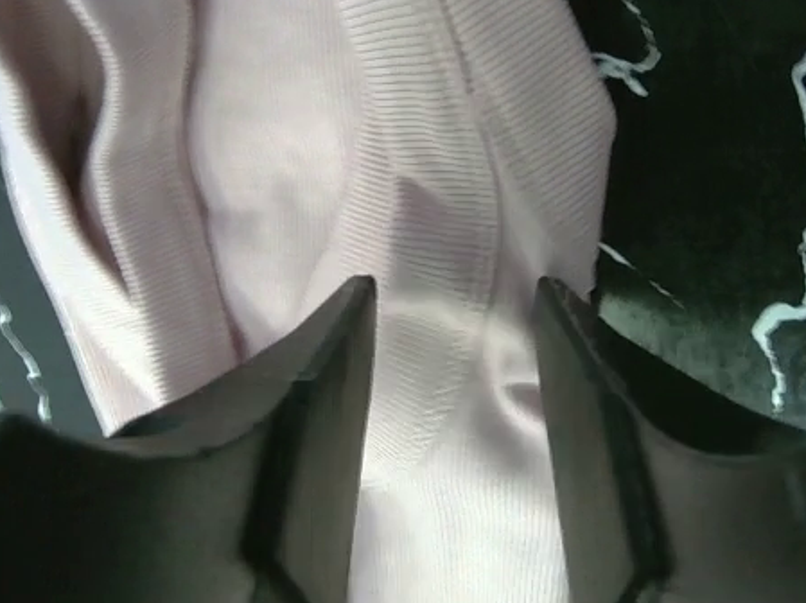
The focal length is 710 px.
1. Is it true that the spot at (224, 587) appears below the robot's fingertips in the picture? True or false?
True.
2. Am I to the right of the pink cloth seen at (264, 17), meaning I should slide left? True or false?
True.
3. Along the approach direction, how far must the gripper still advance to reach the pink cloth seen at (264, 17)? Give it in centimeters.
5.1
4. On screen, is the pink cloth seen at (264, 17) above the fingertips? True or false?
True.
